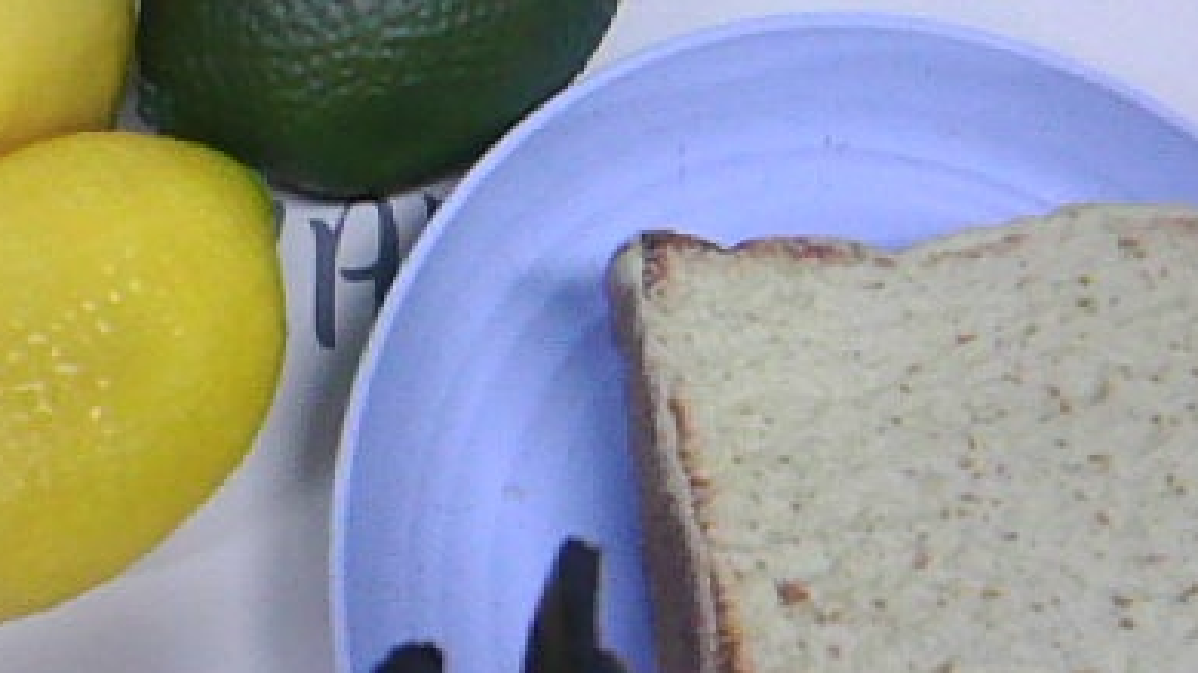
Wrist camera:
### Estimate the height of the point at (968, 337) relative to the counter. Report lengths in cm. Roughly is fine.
~6 cm

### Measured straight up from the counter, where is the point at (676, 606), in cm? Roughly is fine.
~4 cm

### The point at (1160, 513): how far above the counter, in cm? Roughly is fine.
~6 cm

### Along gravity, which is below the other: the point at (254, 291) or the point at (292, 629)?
the point at (292, 629)

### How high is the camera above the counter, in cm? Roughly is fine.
~24 cm

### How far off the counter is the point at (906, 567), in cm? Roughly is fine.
~5 cm

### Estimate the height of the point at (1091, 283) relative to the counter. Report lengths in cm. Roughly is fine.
~6 cm

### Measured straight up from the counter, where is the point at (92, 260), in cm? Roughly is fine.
~6 cm

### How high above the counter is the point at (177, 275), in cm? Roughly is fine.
~6 cm

